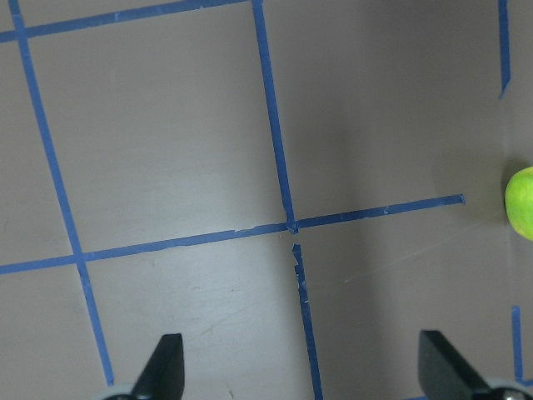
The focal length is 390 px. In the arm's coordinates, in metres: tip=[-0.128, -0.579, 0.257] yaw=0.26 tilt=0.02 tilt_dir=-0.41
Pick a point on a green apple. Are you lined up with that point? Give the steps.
Green apple: at (519, 192)
Where the gripper would land: (278, 223)
Offset right in the picture ≈ 0.241 m
Offset up in the picture ≈ 0.033 m
Picture right, in the arm's axes = (cos(yaw), sin(yaw)) = (cos(0.26), sin(0.26)) = (0.966, 0.257)
Picture up, in the arm's axes = (-sin(yaw), cos(yaw)) = (-0.257, 0.966)
Move = offset right × picture right + offset up × picture up = 0.241 × (0.966, 0.257) + 0.033 × (-0.257, 0.966) = (0.224, 0.094) m
New position = tip + move = (-0.128, -0.579) + (0.224, 0.094) = (0.096, -0.485) m
Distance to move = √(0.224² + 0.094²) = 0.243 m
Lined up (within 0.02 m)? 0.243 ≥ 0.02, so no
